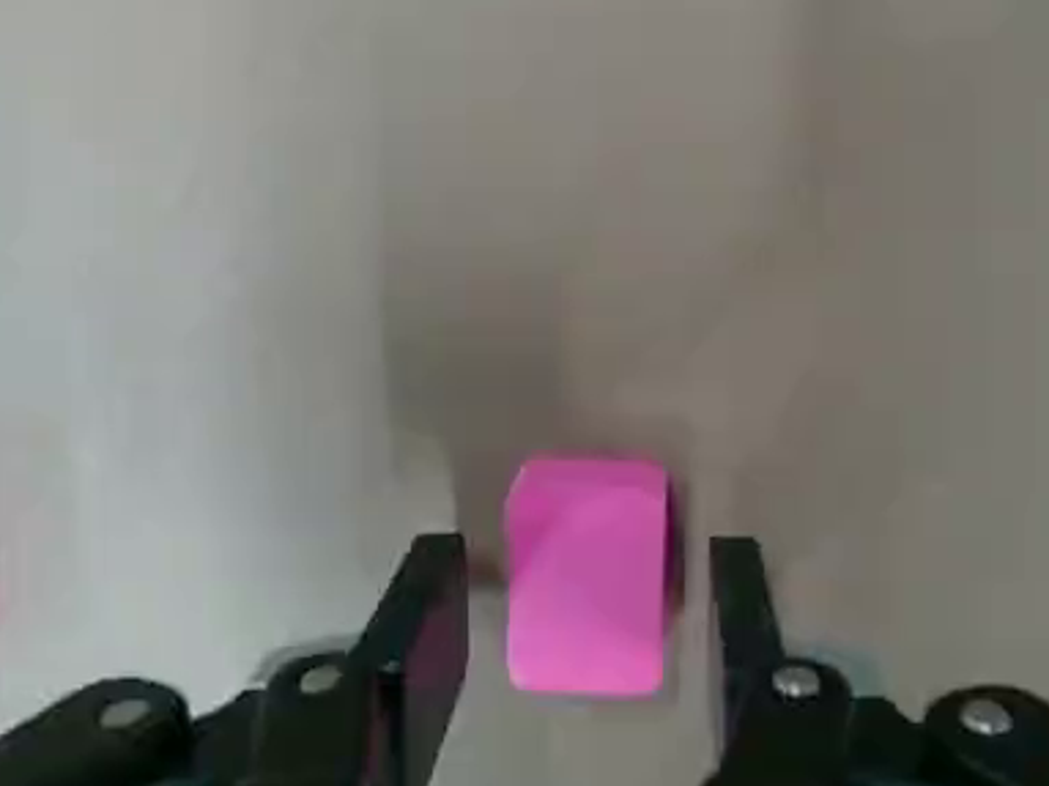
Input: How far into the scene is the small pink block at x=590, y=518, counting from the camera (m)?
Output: About 0.154 metres
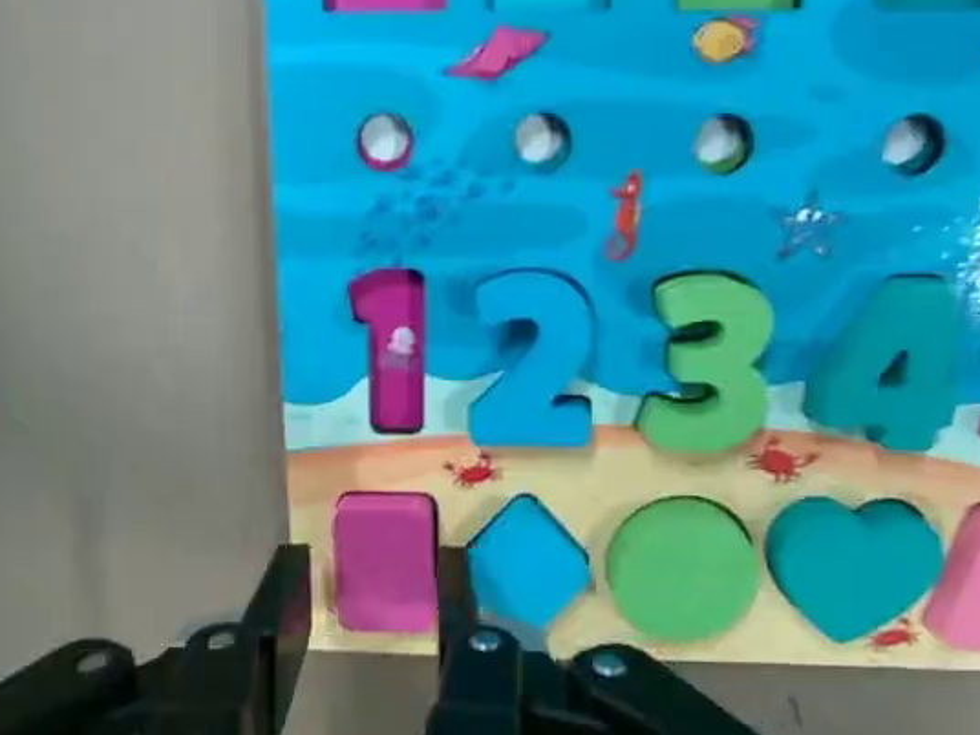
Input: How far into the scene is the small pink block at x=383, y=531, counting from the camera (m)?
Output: About 0.166 metres
